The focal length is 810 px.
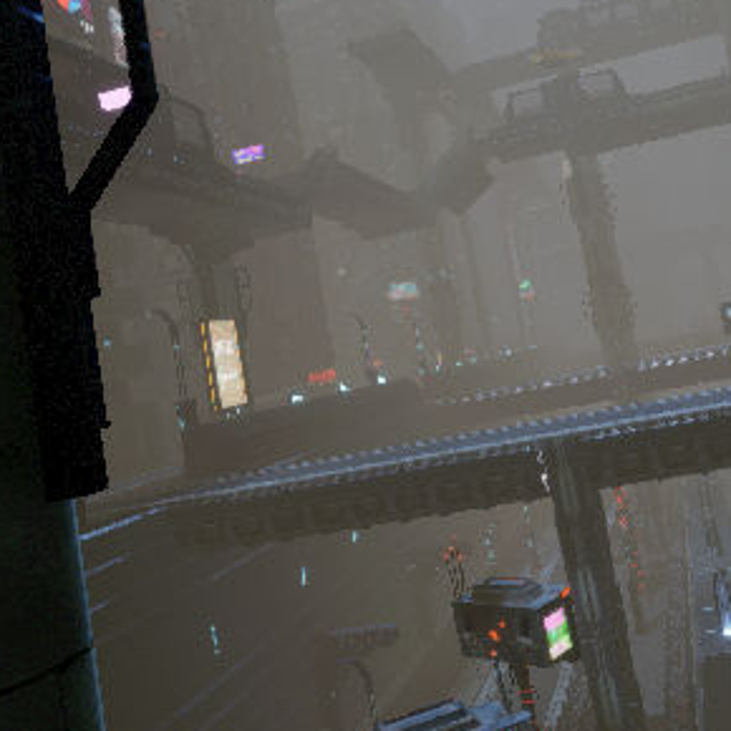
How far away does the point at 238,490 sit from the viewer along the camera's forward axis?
84.8ft

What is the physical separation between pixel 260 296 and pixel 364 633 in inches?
1156

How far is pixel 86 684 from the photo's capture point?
3.96 meters

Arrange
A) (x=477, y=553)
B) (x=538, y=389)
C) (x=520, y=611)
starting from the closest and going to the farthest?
(x=520, y=611)
(x=538, y=389)
(x=477, y=553)

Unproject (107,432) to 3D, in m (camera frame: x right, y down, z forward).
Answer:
(-11.85, 2.84, 42.60)

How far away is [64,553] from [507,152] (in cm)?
5814

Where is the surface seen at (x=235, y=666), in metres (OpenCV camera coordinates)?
(-3.98, 9.97, 30.25)

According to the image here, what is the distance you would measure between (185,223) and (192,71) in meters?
19.9

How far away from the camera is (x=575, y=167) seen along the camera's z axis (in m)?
59.4

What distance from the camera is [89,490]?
12.2 feet

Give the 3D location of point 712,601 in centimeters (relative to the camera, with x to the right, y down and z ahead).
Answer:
(1324, 886, 2992)

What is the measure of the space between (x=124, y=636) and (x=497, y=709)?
49.8 feet

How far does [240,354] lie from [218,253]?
20.9ft

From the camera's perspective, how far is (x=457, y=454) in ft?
76.2

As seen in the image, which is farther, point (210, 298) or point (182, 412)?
point (210, 298)

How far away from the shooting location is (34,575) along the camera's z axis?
12.4 ft

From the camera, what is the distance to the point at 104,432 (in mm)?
42414

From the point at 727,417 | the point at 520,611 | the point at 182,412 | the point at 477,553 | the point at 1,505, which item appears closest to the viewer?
the point at 1,505

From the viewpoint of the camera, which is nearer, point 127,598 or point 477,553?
point 127,598

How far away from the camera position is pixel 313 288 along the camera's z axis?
207ft

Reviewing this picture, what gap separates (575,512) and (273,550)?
45.8 feet

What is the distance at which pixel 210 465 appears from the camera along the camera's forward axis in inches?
1298
